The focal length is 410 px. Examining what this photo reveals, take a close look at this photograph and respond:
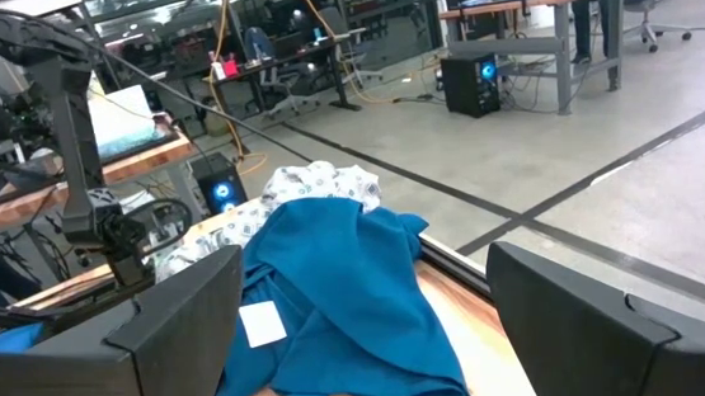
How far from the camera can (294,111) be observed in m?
5.137

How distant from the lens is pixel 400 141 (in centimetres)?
346.9

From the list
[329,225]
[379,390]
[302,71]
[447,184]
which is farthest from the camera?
[302,71]

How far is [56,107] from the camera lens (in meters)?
0.568

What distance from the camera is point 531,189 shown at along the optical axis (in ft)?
7.540

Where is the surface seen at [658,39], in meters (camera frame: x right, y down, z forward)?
(2.931, -1.515, 4.056)

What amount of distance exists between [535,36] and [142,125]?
289.5 centimetres

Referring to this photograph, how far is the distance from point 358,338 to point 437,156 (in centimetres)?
268.8

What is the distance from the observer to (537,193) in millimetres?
2253

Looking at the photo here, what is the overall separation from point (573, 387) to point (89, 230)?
0.649 m

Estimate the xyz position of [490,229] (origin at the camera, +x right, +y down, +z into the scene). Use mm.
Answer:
(678, 153, 2063)

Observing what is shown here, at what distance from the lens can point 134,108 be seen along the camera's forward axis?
1.868 meters

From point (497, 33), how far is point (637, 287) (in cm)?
259.4

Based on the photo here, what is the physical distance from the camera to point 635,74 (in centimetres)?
345.7

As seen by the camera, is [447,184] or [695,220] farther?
[447,184]

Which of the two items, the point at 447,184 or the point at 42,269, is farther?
the point at 447,184

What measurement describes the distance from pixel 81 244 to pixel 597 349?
68.2cm

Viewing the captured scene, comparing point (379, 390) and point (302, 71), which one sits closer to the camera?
point (379, 390)

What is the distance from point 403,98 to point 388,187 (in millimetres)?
2129

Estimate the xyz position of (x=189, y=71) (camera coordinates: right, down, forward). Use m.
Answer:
(-1.837, -1.426, 4.578)

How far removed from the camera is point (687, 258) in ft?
5.225

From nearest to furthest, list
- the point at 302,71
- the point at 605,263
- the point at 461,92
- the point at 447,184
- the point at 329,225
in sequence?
1. the point at 329,225
2. the point at 605,263
3. the point at 447,184
4. the point at 461,92
5. the point at 302,71

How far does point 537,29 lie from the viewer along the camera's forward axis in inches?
127.50
